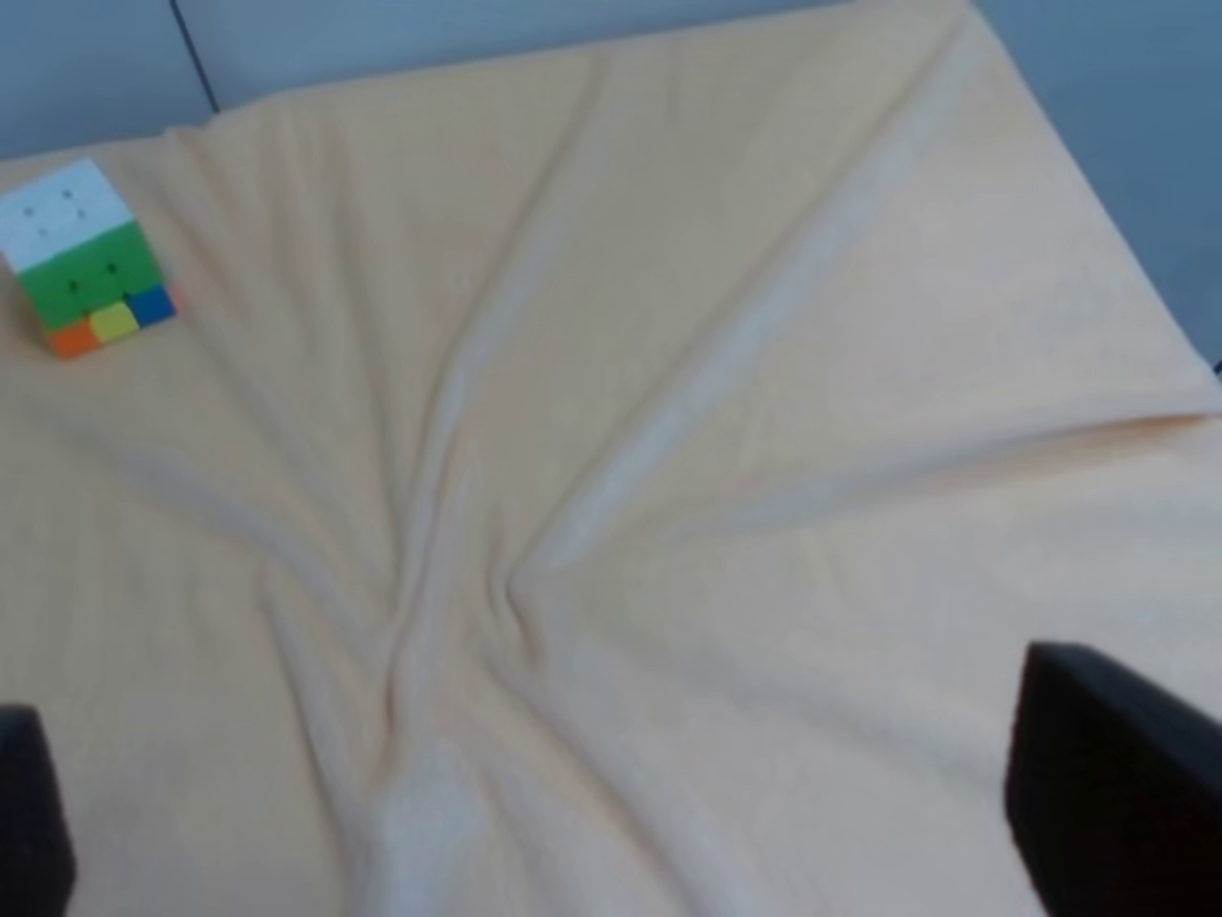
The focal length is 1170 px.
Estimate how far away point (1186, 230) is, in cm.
83.9
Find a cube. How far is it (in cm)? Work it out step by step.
Position in the image: (84, 256)
Edge pixels: (39, 178), (119, 339)
Span in pixels = √((119 - 39)² + (339 - 178)²) = 180 px
Actual span ≈ 7.6 cm
Distance from the camera = focal length · actual span / span in pixels = 1170 · 7.6 / 180 = 49.4 cm
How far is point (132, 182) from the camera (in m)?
0.60
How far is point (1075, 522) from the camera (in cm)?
44.3
